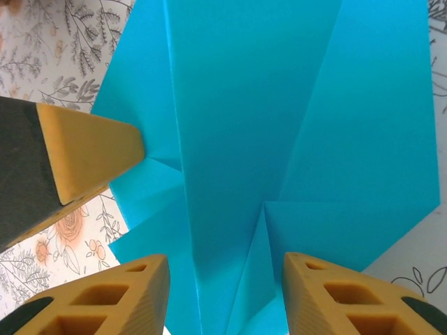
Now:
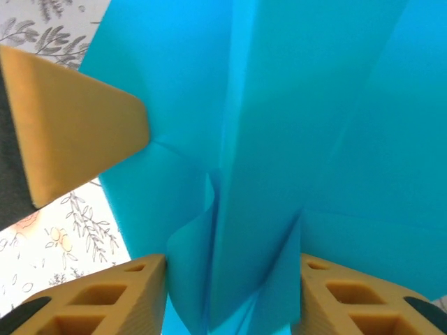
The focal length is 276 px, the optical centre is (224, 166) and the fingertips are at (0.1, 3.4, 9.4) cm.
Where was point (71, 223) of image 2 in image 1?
[104, 236]
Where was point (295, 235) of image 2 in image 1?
[261, 226]
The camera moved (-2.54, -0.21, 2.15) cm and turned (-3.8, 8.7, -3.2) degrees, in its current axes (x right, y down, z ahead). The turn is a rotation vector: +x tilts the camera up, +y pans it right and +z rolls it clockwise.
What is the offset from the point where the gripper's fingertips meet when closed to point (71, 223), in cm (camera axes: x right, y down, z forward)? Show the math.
Match in image 1: (104, 236)
Lens distortion: small
Corrected for the turn = (104, 236) rotated by (3.8, -8.7, 3.2) degrees = (49, 213)
Shift in x = 49 - 71 = -22 px
Pixels from centre = 49 - 224 = -175 px
Depth = (focal length * move right - pixels from centre * move ahead) / shift = (276 * (-2.54) - (-175) * 2.15) / (-22) = (-701.04 - (-376.25)) / (-22) = -324.79 / (-22) = 14.8 cm
Right of the camera = (x - centre x) * depth / focal length = (71 - 224) * 14.8 / 276 = -8.2 cm
Down from the camera = (y - centre y) * depth / focal length = (223 - 166) * 14.8 / 276 = 3.1 cm
Offset = (right, down, depth) - fingertips = (-8.2, 3.1, 14.8) - (0.1, 3.4, 9.4) = (-8.3, -0.3, 5.4) cm
Between the fingers? no
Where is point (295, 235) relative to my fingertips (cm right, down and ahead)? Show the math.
Match in image 1: (261, 226)
Lens distortion: small
Corrected for the turn = (261, 226) rotated by (3.8, -8.7, 3.2) degrees = (216, 207)
Shift in x = 216 - 295 = -79 px
Pixels from centre = 216 - 224 = -8 px
Depth = (focal length * move right - pixels from centre * move ahead) / shift = (276 * (-2.54) - (-8) * 2.15) / (-79) = (-701.04 - (-17.2)) / (-79) = -683.84 / (-79) = 8.7 cm
Right of the camera = (x - centre x) * depth / focal length = (295 - 224) * 8.7 / 276 = 2.2 cm
Down from the camera = (y - centre y) * depth / focal length = (235 - 166) * 8.7 / 276 = 2.2 cm
Offset = (right, down, depth) - fingertips = (2.2, 2.2, 8.7) - (0.1, 3.4, 9.4) = (2.1, -1.2, -0.7) cm
Between the fingers? maybe
